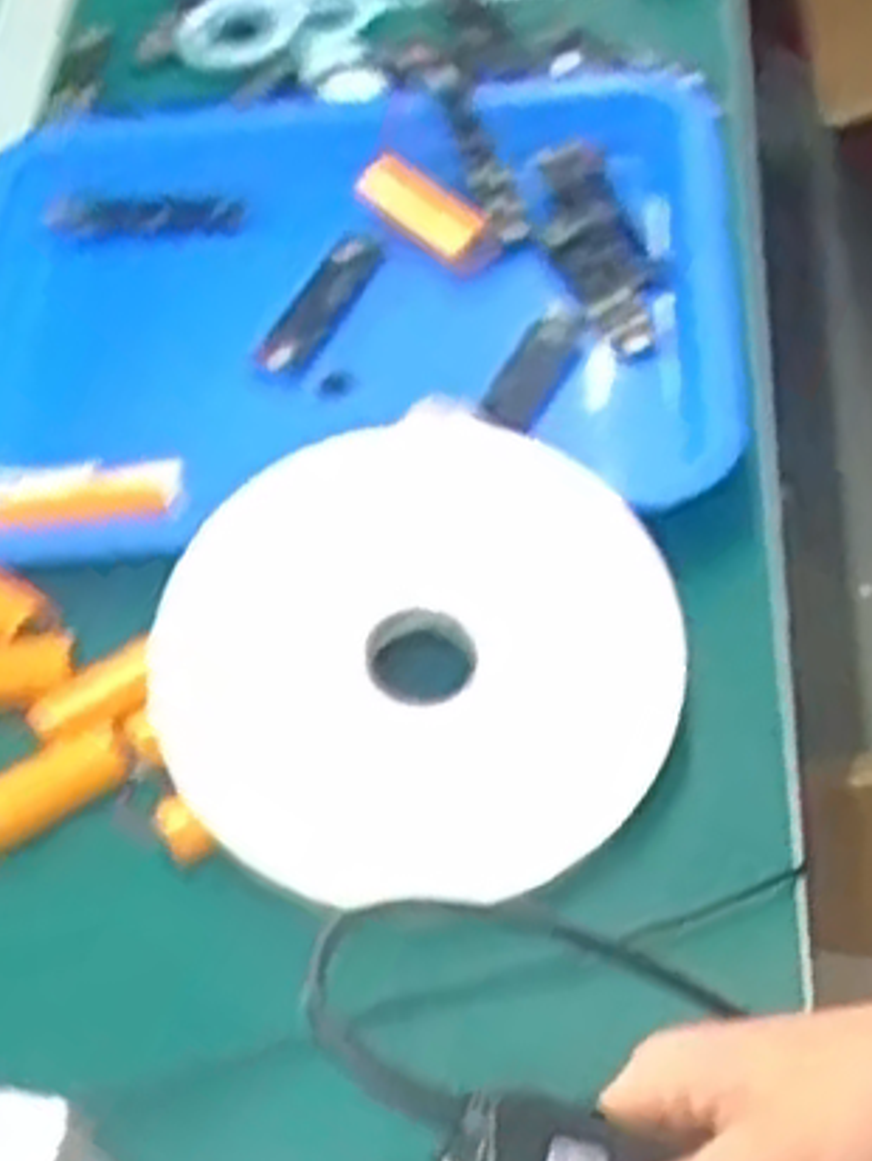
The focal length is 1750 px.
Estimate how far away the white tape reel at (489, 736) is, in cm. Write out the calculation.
Endpoints: (146, 657), (687, 657)
Real size ≈ 19.0 cm
Apparent size = 687 − 146 = 541 px
Distance from the camera = focal length × real size ÷ apparent size = 1750 × 19.0 ÷ 541 = 61.5 cm
